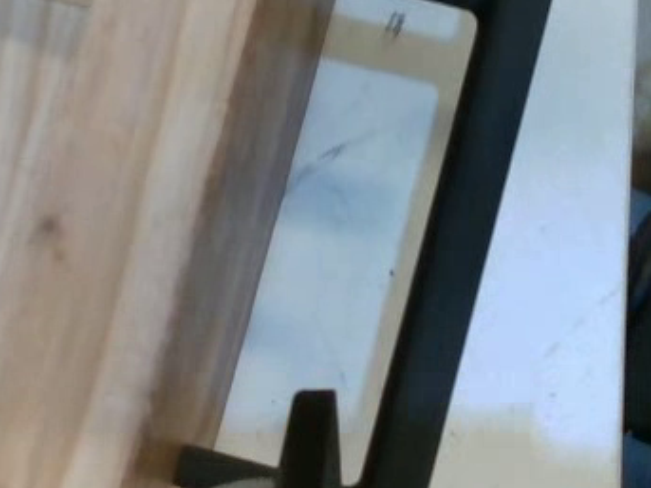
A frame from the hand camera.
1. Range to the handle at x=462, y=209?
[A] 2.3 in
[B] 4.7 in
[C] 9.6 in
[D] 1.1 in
[C]
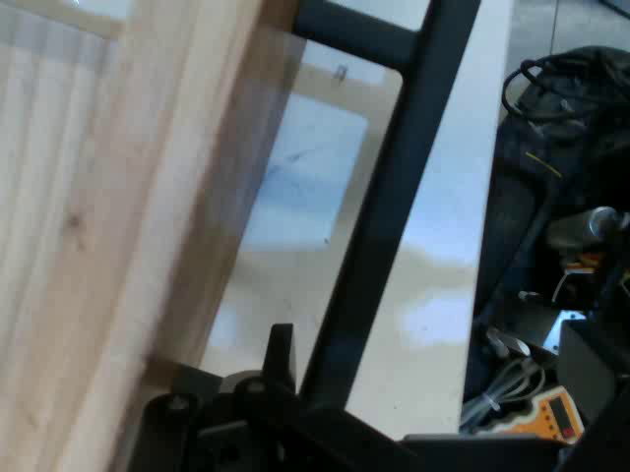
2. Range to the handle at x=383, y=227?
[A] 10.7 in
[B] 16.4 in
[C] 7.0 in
[C]
